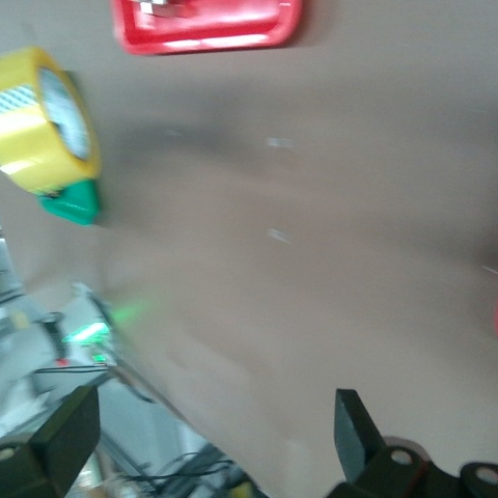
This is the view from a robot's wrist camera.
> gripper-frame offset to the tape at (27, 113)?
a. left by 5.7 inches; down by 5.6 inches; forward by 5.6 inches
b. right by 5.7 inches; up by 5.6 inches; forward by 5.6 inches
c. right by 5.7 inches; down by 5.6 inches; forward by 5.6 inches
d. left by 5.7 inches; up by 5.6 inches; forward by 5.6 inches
d
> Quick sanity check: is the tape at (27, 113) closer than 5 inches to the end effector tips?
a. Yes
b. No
b
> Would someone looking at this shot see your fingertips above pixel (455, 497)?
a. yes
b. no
a
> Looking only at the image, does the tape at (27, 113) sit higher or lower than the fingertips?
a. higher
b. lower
a
